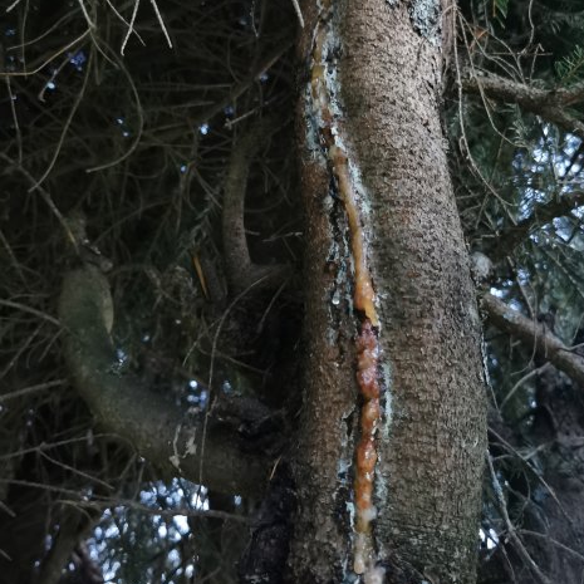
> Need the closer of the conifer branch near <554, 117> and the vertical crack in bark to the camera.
vertical crack in bark
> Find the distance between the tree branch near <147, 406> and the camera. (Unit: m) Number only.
2.02
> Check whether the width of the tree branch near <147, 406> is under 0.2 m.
yes
